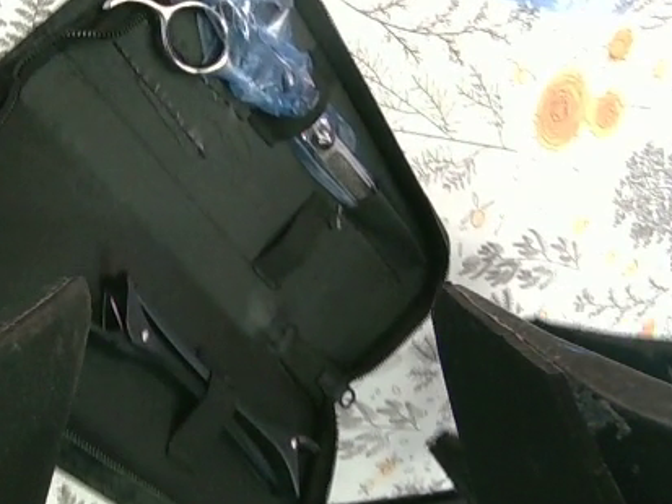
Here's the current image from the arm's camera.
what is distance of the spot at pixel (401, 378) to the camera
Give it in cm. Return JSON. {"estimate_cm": 35.0}
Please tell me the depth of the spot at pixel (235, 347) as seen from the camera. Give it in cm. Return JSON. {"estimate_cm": 26.4}
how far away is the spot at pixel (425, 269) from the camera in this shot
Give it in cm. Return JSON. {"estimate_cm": 32.2}
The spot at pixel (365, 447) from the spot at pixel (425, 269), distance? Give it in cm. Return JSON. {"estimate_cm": 10.6}
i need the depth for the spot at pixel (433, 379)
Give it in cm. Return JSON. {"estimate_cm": 36.6}
